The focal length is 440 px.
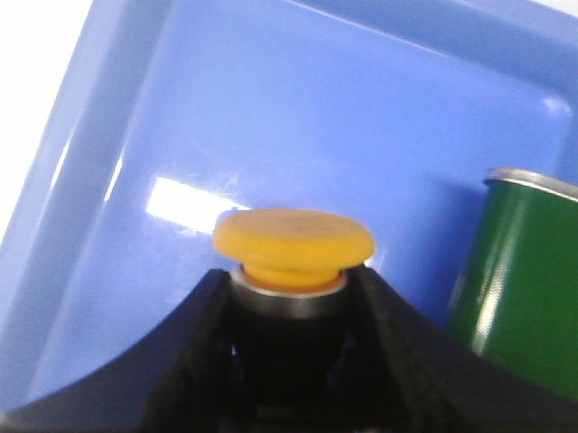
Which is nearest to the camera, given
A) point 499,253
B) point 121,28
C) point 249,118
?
point 499,253

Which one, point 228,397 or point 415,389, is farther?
point 228,397

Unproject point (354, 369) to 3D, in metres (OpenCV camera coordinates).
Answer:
(0.017, 0.044, 0.114)

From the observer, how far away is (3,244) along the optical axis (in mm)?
192

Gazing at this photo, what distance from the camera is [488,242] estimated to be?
0.171m

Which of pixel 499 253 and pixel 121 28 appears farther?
pixel 121 28

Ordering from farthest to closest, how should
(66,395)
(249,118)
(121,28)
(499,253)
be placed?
1. (249,118)
2. (121,28)
3. (499,253)
4. (66,395)

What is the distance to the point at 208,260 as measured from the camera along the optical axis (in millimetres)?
227

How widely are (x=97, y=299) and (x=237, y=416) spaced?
0.139 metres

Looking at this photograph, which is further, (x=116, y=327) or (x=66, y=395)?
(x=116, y=327)

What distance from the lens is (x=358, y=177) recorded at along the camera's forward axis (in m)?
0.233

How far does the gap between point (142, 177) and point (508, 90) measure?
0.197 m

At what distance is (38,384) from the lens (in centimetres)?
21.4

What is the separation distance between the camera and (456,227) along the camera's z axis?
0.760ft

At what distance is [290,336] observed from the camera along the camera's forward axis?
10.6 centimetres

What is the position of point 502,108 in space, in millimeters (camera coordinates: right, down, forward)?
(112, -46, 235)

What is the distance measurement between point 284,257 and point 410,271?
14.1cm

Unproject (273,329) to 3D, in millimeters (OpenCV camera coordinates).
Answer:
(-4, 32, 106)

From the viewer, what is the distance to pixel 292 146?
232mm

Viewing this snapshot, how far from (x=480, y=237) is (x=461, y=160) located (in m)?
0.071

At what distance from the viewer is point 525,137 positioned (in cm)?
23.5

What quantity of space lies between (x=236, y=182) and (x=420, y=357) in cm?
16.5
